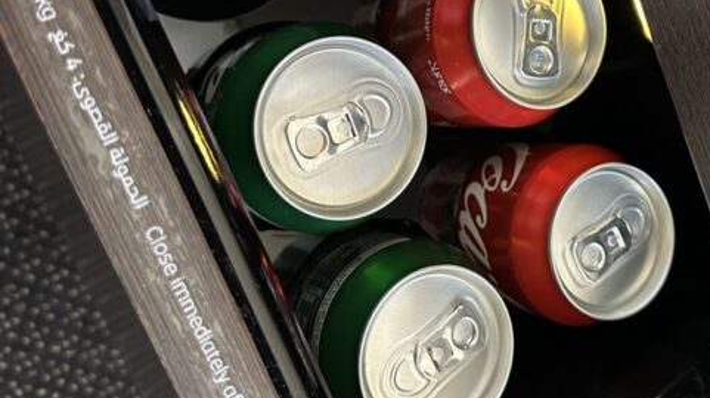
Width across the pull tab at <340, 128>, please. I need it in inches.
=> About 0.5 in.
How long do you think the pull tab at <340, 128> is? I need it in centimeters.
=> around 3.3 cm
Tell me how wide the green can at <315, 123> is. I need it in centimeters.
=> Just about 6.6 cm.
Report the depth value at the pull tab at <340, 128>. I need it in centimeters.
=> The pull tab at <340, 128> sits about 46.9 cm away.
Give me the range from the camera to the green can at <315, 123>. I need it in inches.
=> That's 18.4 in.
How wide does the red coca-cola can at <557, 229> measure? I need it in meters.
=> 0.054 m, roughly.
